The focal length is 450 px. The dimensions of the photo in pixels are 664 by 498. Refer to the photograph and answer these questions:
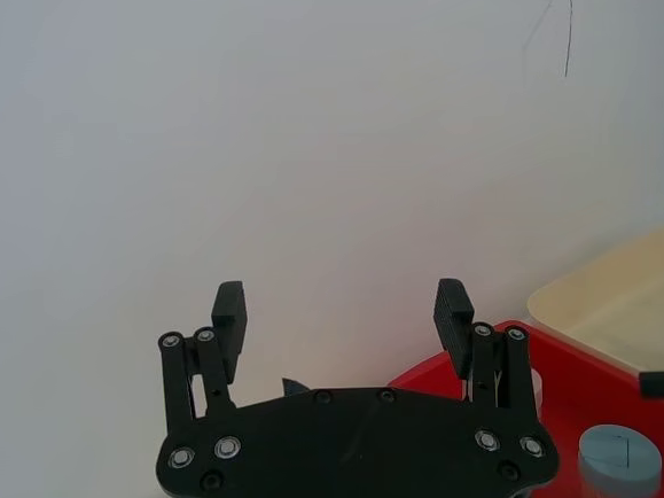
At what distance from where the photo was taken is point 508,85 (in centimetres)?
53.1

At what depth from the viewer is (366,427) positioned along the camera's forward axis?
0.340 ft

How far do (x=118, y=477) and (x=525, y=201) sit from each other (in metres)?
0.56

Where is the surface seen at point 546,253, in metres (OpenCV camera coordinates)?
(0.300, 0.006, 0.627)

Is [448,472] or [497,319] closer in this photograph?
[448,472]

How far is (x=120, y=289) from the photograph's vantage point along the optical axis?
39.5 cm

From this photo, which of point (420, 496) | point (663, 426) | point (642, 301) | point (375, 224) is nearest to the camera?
point (420, 496)

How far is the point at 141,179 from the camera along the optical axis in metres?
0.38

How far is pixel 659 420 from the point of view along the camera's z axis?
0.37 meters

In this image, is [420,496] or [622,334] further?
[622,334]

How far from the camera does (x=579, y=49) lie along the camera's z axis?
0.57 m

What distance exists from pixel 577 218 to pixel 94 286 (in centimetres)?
61.4

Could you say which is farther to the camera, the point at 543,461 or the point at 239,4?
the point at 239,4

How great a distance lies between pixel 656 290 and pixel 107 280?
0.68 m

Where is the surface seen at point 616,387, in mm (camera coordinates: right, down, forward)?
(256, 124, 397)

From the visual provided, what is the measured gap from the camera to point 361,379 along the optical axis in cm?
53.5

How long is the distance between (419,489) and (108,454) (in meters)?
0.43

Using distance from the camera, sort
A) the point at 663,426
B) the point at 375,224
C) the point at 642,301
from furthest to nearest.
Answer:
the point at 642,301
the point at 375,224
the point at 663,426

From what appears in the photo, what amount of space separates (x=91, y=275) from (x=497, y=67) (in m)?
0.47

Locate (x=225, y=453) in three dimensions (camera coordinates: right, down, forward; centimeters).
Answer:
(-2.4, 4.5, 9.9)

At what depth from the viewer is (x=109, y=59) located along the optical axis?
0.35m

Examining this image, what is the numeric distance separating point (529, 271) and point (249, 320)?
0.40 m

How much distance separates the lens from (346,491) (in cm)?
9.0
